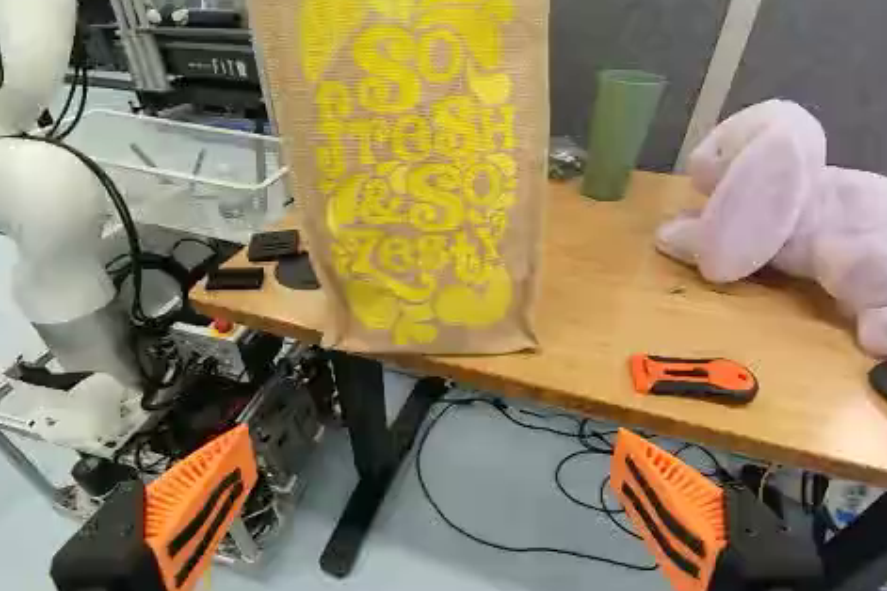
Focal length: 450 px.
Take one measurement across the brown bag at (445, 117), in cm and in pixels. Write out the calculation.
True span ≈ 20.9 cm
Edges: (279, 121), (546, 115)
Apparent span = √((546 − 279)² + (121 − 115)²) = 267 px
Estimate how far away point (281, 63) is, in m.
0.322
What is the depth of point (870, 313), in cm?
44.7
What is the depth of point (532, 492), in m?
1.123
